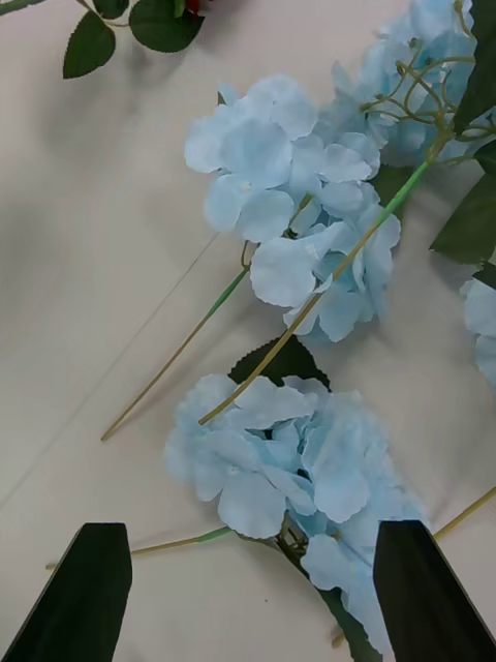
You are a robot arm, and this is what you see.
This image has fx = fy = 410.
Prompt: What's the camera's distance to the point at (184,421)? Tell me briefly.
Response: 25.1cm from the camera.

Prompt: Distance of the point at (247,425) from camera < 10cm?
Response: no

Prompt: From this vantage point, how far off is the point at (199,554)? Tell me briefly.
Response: It's about 29.5cm away.

